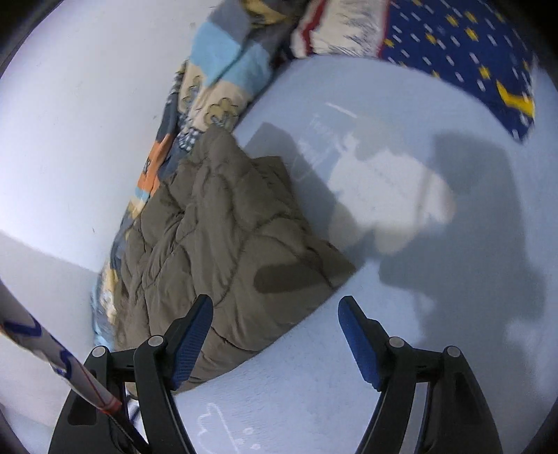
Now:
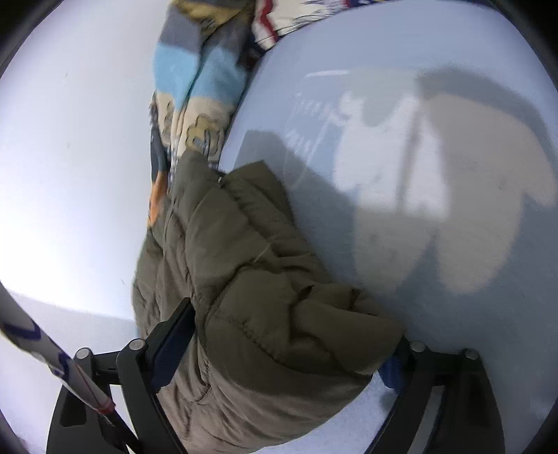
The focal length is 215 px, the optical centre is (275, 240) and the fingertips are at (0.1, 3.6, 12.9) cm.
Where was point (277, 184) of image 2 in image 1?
[286, 174]
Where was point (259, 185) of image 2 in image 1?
[276, 172]
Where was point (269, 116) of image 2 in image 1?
[287, 119]
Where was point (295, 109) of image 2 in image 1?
[310, 126]
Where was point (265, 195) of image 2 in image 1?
[280, 179]
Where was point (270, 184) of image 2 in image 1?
[282, 173]
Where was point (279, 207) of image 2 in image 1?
[288, 189]
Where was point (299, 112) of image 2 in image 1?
[313, 130]
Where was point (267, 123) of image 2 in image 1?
[284, 125]
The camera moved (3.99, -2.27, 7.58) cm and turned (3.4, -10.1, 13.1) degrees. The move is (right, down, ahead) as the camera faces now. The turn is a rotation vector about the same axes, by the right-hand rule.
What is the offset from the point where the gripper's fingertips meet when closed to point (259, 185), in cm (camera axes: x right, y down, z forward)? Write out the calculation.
Same point in image 1: (276, 172)
Lens distortion: small
With the camera's turn undone = (276, 172) rotated by (-3.4, 10.1, -13.1) degrees = (300, 182)
Shift in x = 300 − 259 = 41 px
Pixels from centre = 300 − 275 = 25 px
Depth = (focal length × move right − pixels from centre × move ahead) ÷ shift = (215 × 3.99 − 25 × 7.58) ÷ 41 = (857.85 − 189.5) ÷ 41 = 668.35 ÷ 41 = 16.3 cm
Right of the camera = (x − centre x) × depth ÷ focal length = (259 − 275) × 16.3 ÷ 215 = -1.2 cm
Down from the camera = (y − centre y) × depth ÷ focal length = (185 − 240) × 16.3 ÷ 215 = -4.2 cm
From the fingertips = (right, down, depth) − fingertips = (-1.2, -4.2, 16.3) − (0.1, 3.6, 12.9) = (-1.3, -7.8, 3.4) cm
Would the fingertips close on that exact spot? no
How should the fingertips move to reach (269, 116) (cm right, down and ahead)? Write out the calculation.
Same point in image 1: (287, 119)
Lens distortion: too large to triangulate
Estimated depth ≈ 23.5 cm
Right of the camera ≈ -0.7 cm
Down from the camera ≈ -15.3 cm
From the fingertips = (right, down, depth) − fingertips = (-0.7, -15.3, 23.5) − (0.1, 3.6, 12.9) = (-0.8, -18.9, 10.6) cm
Would the fingertips close on that exact spot? no
